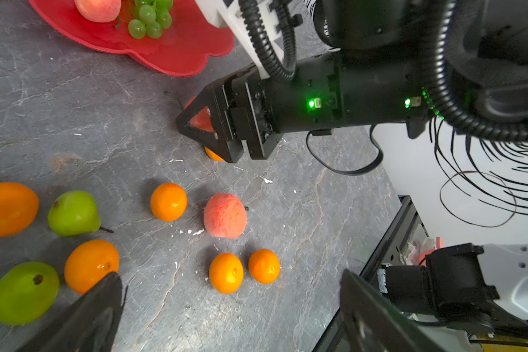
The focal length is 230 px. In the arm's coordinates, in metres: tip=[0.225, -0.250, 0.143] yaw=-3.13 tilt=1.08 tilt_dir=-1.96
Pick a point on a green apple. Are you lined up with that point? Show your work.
Green apple: at (23, 295)
Going straight down, the gripper lands at: (132, 278)
Gap right in the picture: about -0.067 m
Gap up in the picture: about -0.008 m
Picture right, in the arm's axes = (cos(yaw), sin(yaw)) = (cos(-3.13), sin(-3.13)) = (-1.000, -0.012)
Picture up, in the arm's axes = (-sin(yaw), cos(yaw)) = (0.012, -1.000)
Move = gap right * picture right + gap up * picture up = -0.067 * (-1.000, -0.012) + (-0.008) * (0.012, -1.000) = (0.067, 0.009) m
New position = tip + move = (0.225, -0.250) + (0.067, 0.009) = (0.292, -0.241) m
Length of the move = sqrt(0.067^2 + 0.009^2) = 0.068 m
Lined up (within 0.02 m)? 0.068 >= 0.02, so no
